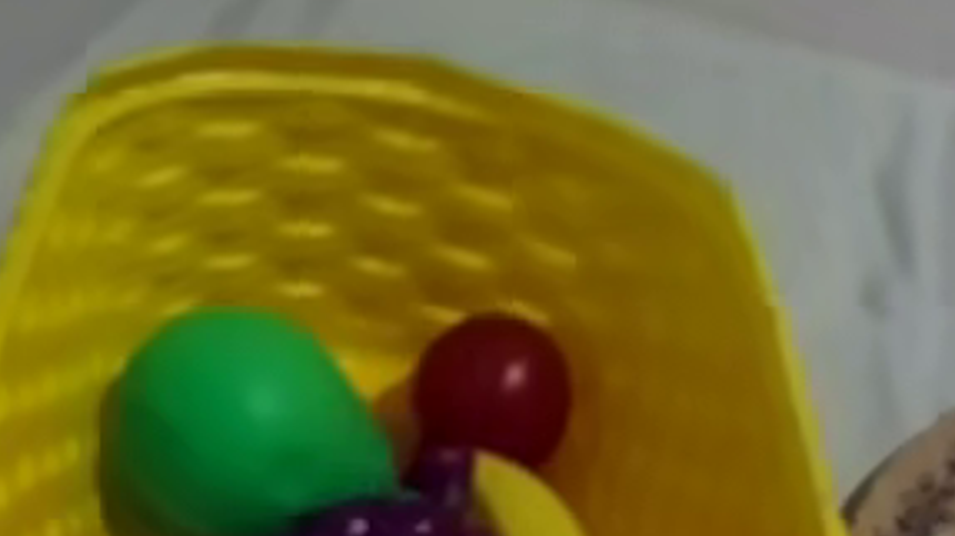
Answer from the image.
Is the right half of the image free of the part of the basket @ (700, 264)?
=> no
Sliding the pear straight sideways out of the frame, which way is the longer trip, left or right?
=> right
If my eyes are on the small red fruit @ (494, 387) and I'm where the camera is, should I glance right or left to spot the pear?
=> left
